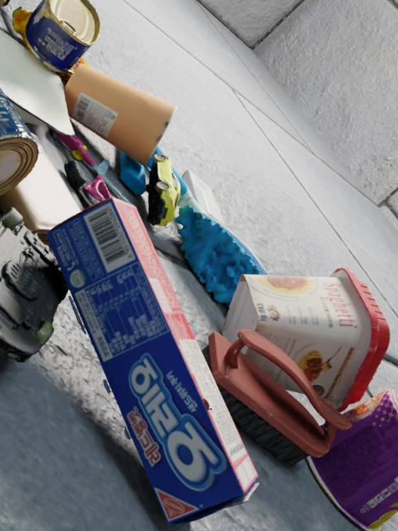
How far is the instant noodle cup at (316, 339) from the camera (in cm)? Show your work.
Edge pixels: (221, 333), (390, 333)
Real size parallel to the image plane ~ 16.3 cm
Apparent size = 390 - 221 = 169 px
Focal length ~ 770 px
Depth = focal length * real size / apparent size = 770 * 16.3 / 169 = 74.3 cm
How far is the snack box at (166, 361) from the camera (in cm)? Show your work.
Edge pixels: (84, 210), (218, 510)
Real size parallel to the image plane ~ 21.7 cm
Apparent size = sqrt((218 - 84)**2 + (510 - 210)**2) = 329 px
Depth = focal length * real size / apparent size = 770 * 21.7 / 329 = 50.8 cm
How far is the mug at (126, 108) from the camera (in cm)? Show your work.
Edge pixels: (64, 85), (163, 134)
Real size parallel to the image plane ~ 12.7 cm
Apparent size = sqrt((163 - 64)**2 + (134 - 85)**2) = 110 px
Depth = focal length * real size / apparent size = 770 * 12.7 / 110 = 88.9 cm
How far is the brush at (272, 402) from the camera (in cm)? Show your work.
Edge pixels: (210, 335), (323, 455)
Real size parallel to the image plane ~ 14.2 cm
Apparent size = sqrt((323 - 210)**2 + (455 - 335)**2) = 165 px
Depth = focal length * real size / apparent size = 770 * 14.2 / 165 = 66.3 cm
